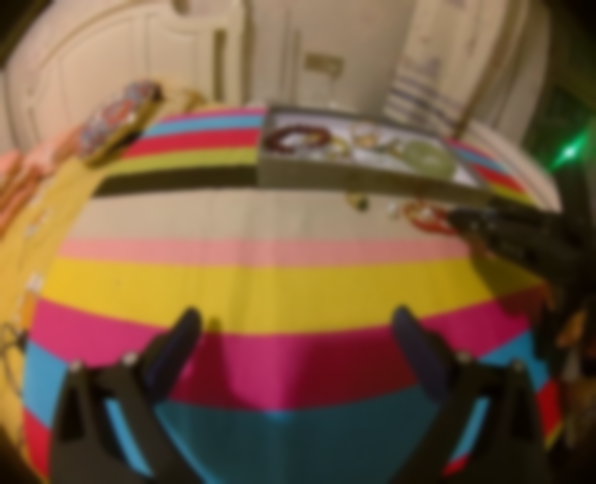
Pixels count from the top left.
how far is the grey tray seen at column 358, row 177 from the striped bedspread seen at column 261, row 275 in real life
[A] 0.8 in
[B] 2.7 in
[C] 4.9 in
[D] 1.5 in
[C] 4.9 in
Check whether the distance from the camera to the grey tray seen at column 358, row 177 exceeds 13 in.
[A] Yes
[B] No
[B] No
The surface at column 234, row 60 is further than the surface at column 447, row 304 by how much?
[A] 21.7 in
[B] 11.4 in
[A] 21.7 in
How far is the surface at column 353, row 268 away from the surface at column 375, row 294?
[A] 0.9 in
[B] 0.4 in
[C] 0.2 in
[A] 0.9 in
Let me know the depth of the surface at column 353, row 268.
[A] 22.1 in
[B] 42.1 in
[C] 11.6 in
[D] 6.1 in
[D] 6.1 in
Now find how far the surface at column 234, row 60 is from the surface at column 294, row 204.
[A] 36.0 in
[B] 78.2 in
[A] 36.0 in
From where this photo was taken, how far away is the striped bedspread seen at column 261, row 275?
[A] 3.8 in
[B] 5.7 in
[B] 5.7 in
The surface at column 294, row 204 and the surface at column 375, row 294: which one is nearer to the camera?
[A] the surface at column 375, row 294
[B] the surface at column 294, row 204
[A] the surface at column 375, row 294
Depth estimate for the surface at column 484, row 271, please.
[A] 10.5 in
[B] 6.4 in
[B] 6.4 in
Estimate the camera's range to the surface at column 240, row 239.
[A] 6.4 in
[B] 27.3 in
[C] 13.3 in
[A] 6.4 in
